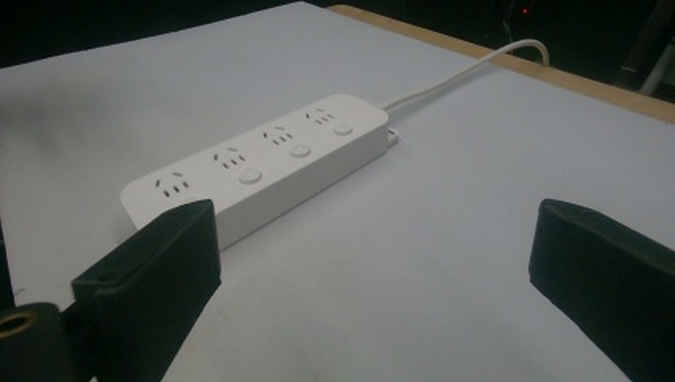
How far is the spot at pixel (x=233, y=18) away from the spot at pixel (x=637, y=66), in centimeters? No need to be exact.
167 cm
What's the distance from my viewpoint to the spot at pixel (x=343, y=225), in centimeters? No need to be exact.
24 cm
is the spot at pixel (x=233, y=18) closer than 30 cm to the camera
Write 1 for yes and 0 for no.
0
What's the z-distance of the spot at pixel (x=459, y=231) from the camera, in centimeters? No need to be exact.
24 cm
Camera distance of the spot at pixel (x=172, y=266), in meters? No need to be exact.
0.07 m
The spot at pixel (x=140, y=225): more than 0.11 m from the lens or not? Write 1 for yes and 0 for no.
1
